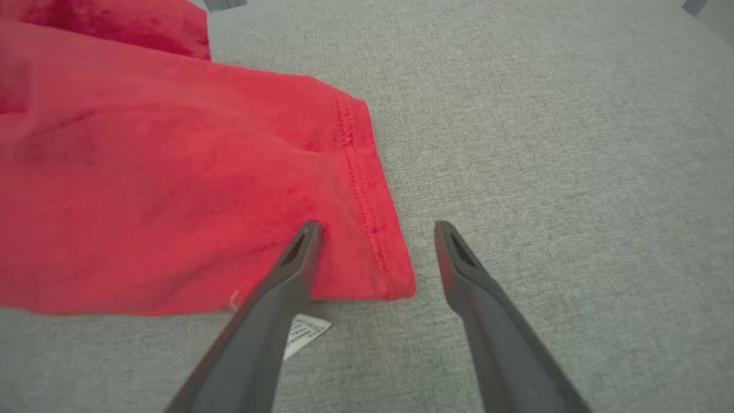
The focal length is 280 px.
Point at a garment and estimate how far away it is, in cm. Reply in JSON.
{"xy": [176, 155], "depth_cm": 11.0}
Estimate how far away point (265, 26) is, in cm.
23.4
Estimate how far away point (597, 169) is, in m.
0.148
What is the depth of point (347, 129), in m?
0.150
